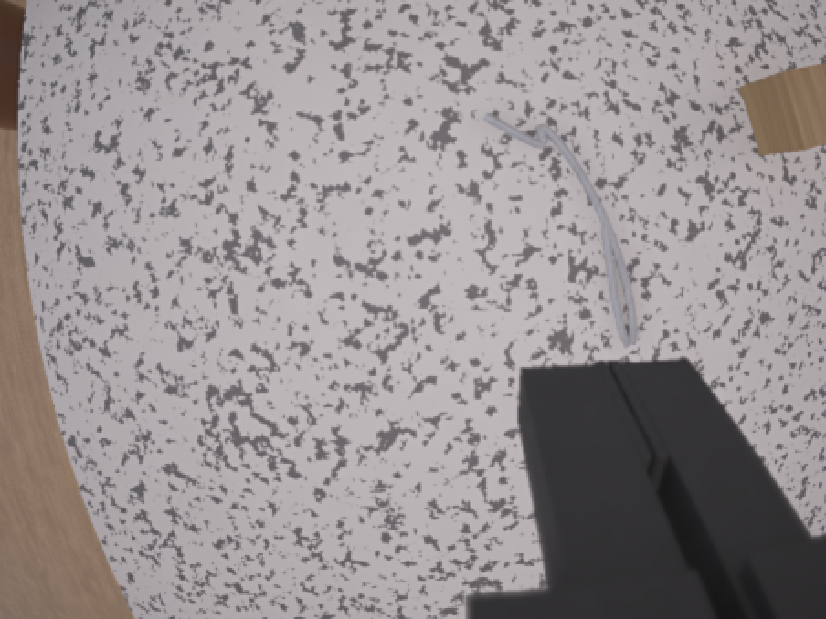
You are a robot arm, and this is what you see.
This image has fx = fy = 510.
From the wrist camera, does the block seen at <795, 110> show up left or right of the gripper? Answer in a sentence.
Compared with the jaws, the block seen at <795, 110> is off to the right.
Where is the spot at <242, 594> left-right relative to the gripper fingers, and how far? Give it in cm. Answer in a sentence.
The left/right gap between the gripper fingers and the spot at <242, 594> measures 14.0 cm left.
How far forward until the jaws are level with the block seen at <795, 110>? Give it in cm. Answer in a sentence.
The block seen at <795, 110> lies ahead of the gripper tips, along the gripper axis, by 10.5 cm.
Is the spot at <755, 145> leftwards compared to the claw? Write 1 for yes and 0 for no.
0
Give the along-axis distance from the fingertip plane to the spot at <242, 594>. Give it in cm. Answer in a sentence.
Along the tool axis, the spot at <242, 594> sits beyond the tool tip by 6.6 cm.
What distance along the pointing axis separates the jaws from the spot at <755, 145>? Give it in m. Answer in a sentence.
The fingertips would draw even with the spot at <755, 145> after a forward move of 0.136 m.
